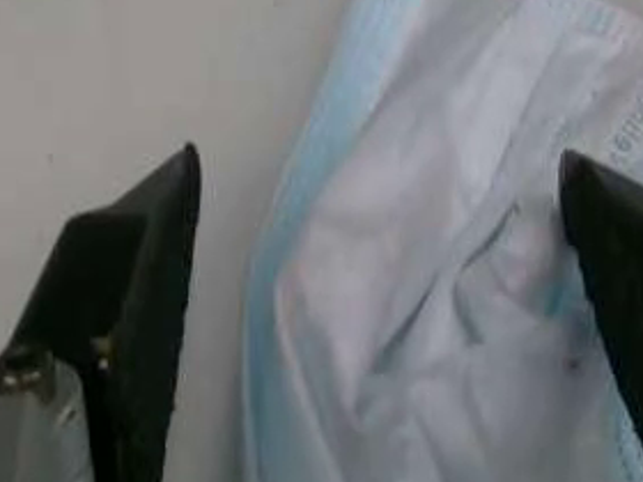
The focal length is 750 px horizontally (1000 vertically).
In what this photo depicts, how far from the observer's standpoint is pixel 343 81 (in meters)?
0.151

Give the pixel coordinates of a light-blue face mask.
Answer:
(497, 331)

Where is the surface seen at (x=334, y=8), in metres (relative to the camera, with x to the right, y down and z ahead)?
(0.003, -0.042, 0.178)

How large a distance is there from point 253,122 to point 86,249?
0.065 meters

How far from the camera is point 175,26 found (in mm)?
175

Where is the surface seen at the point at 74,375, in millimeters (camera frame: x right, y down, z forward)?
(-28, 11, 85)

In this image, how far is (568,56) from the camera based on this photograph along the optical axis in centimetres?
15.3

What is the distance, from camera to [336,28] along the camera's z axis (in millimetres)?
174

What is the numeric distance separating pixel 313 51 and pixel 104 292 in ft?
0.292

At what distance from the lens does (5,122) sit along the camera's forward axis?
16.2 cm

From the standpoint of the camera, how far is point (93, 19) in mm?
177

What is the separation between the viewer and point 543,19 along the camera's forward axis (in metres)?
0.154

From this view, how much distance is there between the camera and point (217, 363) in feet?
0.437

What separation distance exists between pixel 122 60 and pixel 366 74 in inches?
2.30

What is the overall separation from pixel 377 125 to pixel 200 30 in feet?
0.174
